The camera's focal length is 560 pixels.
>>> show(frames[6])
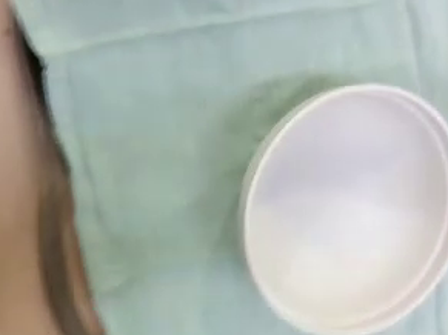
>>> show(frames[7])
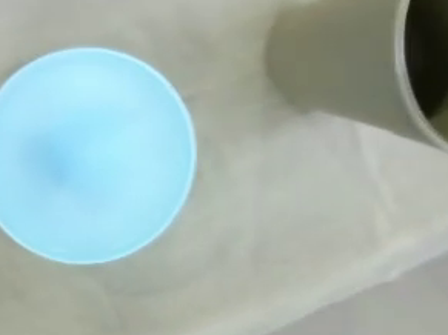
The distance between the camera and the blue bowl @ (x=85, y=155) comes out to 301 mm.
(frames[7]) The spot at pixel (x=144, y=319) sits 352 mm from the camera.
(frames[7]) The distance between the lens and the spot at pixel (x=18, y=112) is 284 mm.
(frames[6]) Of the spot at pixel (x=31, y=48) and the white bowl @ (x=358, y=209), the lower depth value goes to the spot at pixel (x=31, y=48).
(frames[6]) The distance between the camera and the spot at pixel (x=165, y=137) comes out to 255 mm.
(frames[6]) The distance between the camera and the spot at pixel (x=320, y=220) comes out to 270 mm.
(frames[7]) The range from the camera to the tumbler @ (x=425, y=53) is 292 mm.
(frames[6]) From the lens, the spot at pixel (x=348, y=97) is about 245 mm away.
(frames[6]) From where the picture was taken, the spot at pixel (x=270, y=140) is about 230 mm away.
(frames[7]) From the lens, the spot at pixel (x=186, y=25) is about 335 mm away.
